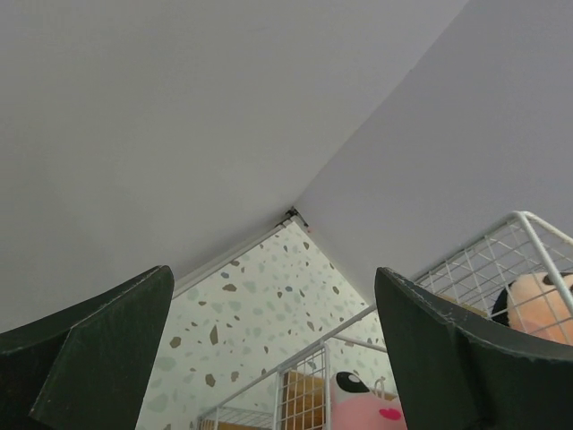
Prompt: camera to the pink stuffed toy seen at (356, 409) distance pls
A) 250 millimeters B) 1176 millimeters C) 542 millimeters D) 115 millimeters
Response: A

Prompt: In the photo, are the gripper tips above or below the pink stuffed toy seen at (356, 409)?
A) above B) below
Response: A

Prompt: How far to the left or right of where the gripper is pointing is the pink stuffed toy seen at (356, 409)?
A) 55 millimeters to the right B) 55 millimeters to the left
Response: A

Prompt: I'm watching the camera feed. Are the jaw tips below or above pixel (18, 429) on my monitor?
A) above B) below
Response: A

